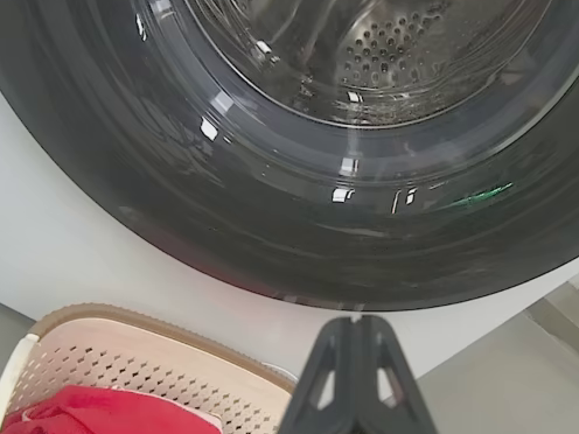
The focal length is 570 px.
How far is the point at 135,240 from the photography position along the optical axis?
1.670ft

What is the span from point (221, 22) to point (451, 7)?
0.527 ft

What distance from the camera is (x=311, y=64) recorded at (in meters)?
0.44

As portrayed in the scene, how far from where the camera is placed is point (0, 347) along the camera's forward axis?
545 millimetres

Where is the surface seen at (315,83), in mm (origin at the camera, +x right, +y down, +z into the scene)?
(21, -101, 445)

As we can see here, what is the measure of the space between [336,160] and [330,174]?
0.01 metres

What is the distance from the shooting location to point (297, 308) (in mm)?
501

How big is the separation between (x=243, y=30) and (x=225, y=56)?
2.2 centimetres

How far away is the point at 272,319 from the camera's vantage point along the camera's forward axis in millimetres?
519

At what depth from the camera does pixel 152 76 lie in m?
0.41

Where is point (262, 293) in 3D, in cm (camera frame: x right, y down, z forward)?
(-2.2, 6.4, 47.0)

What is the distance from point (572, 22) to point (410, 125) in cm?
12.9

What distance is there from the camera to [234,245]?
0.45 m

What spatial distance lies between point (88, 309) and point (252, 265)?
140mm

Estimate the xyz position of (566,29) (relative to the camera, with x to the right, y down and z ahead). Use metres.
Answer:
(0.184, -0.125, 0.371)

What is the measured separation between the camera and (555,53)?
379 mm

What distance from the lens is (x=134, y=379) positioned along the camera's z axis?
52.2 centimetres

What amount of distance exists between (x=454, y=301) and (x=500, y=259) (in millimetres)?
50
